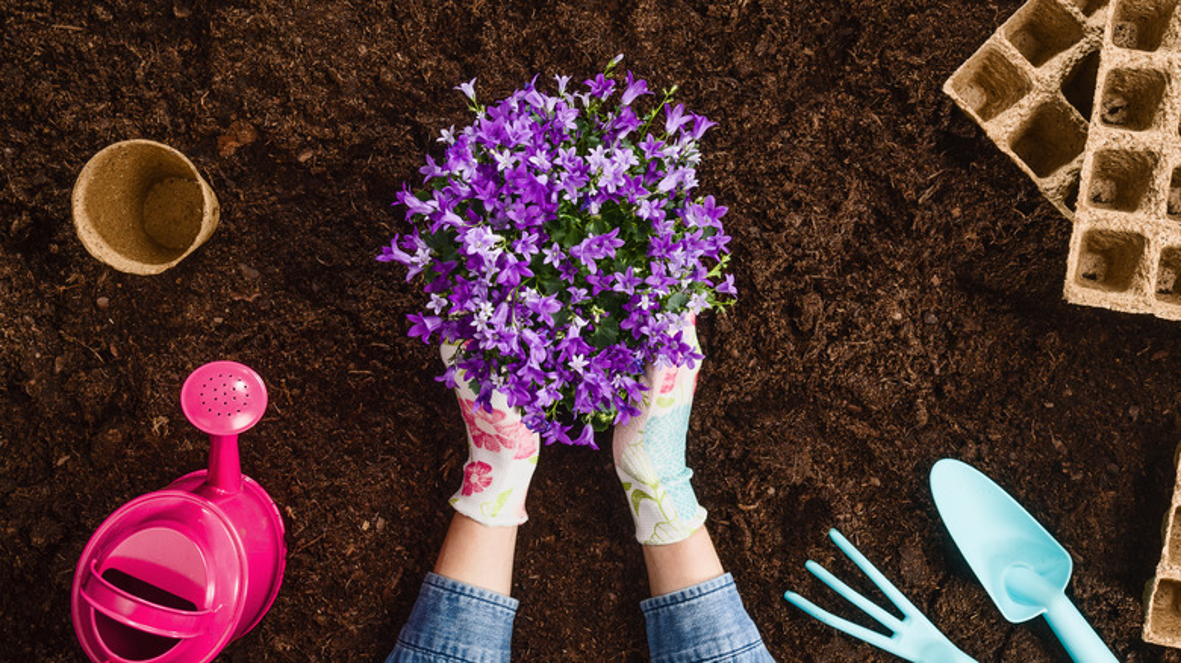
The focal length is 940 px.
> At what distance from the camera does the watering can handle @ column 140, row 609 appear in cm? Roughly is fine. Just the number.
68
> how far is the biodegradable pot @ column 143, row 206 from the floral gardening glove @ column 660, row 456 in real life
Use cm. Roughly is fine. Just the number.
52
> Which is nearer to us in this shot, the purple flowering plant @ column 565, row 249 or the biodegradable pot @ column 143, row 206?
purple flowering plant
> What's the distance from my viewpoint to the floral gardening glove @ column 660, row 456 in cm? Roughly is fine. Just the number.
83
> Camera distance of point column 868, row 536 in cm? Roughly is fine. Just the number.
88
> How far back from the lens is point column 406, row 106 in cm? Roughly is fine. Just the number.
86
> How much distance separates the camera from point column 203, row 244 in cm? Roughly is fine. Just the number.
86
